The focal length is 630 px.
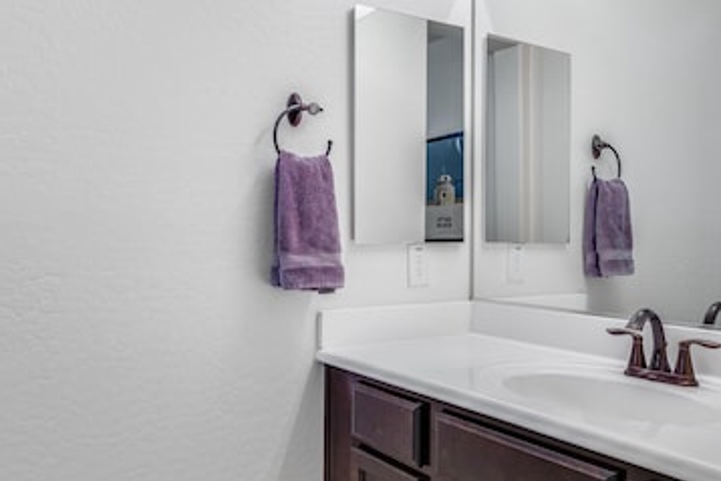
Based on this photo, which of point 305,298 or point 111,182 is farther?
point 305,298

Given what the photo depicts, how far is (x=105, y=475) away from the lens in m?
1.39

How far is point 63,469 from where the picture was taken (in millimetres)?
1337

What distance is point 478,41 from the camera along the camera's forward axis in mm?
2024

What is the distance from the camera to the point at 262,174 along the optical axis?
5.25 ft

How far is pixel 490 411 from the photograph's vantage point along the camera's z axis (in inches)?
45.6

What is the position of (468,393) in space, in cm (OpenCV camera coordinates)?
(20, 29, 121)

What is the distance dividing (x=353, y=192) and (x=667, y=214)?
78 cm

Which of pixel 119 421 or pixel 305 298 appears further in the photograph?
pixel 305 298

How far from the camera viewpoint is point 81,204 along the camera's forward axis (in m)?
1.35

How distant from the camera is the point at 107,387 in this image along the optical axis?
1390 millimetres

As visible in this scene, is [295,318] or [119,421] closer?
[119,421]

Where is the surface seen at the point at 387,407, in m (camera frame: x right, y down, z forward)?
(0.06, 0.38, 1.44)

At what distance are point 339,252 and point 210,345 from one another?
0.40 meters

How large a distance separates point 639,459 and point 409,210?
1059 millimetres

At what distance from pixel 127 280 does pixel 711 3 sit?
145 cm

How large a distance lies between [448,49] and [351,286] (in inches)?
31.1

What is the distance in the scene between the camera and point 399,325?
1840 millimetres

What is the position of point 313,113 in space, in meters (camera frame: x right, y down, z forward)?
(-0.13, -0.33, 1.67)

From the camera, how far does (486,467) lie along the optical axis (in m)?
1.19

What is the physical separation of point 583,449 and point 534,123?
112 centimetres
